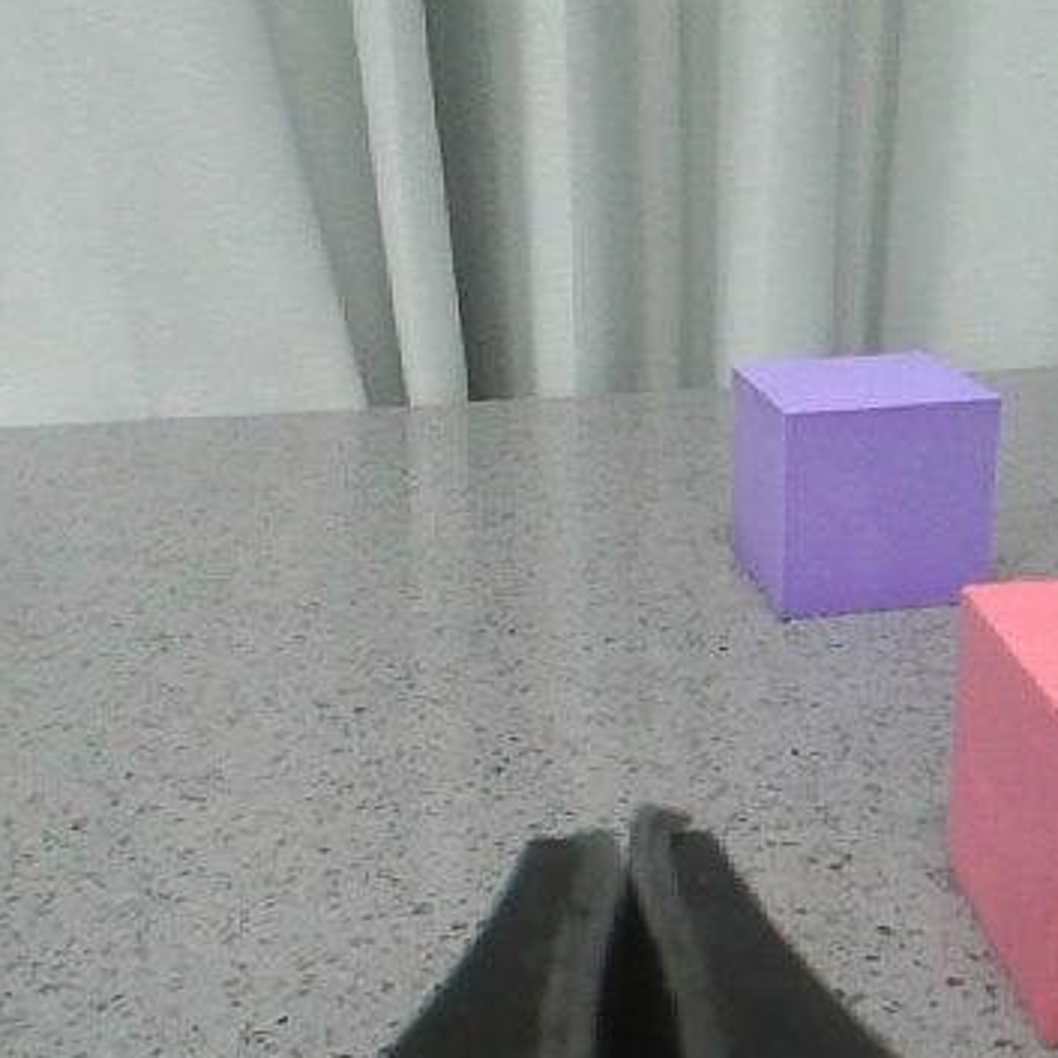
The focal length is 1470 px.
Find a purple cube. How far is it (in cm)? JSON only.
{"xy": [864, 454], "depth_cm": 39.5}
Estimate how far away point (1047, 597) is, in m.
0.27
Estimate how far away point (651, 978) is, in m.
0.10
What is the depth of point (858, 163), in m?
0.67
